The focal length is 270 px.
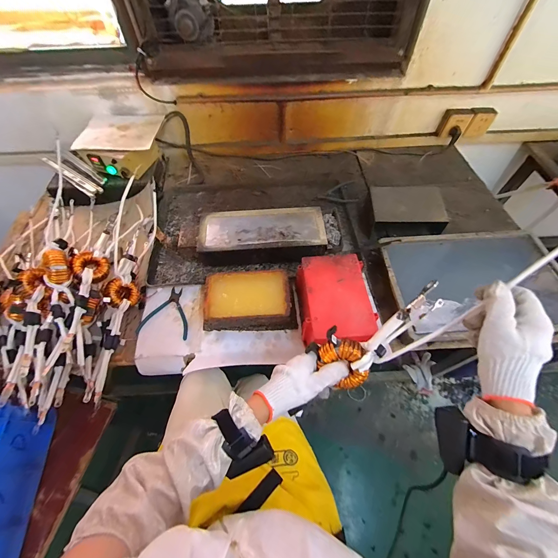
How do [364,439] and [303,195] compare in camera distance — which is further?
[364,439]

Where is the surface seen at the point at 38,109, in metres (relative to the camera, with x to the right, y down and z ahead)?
(-0.854, -0.602, 0.963)

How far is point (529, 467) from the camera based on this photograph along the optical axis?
27.2 cm

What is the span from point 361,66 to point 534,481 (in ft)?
3.585

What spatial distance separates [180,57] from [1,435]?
1.067 meters

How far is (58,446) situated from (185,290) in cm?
46.7

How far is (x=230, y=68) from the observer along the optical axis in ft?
2.881

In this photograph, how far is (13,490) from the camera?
1.830ft

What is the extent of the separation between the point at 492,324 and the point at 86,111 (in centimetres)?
135.8

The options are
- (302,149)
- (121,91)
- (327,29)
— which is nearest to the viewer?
(327,29)

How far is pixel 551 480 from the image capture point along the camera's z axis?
0.271 metres

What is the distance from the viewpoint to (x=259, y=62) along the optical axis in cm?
86.2

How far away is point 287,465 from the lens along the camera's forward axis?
53.7 cm

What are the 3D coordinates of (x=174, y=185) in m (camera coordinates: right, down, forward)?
(-0.380, -0.340, 0.983)

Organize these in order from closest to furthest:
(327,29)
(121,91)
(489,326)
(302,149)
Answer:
(489,326), (327,29), (121,91), (302,149)

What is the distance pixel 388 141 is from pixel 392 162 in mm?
99

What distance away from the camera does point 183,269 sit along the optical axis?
774 mm

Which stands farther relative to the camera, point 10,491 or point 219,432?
point 10,491

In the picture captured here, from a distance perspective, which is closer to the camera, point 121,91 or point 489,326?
point 489,326

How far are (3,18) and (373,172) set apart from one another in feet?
4.068

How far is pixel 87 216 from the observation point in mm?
888

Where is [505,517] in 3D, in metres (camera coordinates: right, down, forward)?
(0.217, 0.229, 0.261)

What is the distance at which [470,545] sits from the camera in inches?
11.23
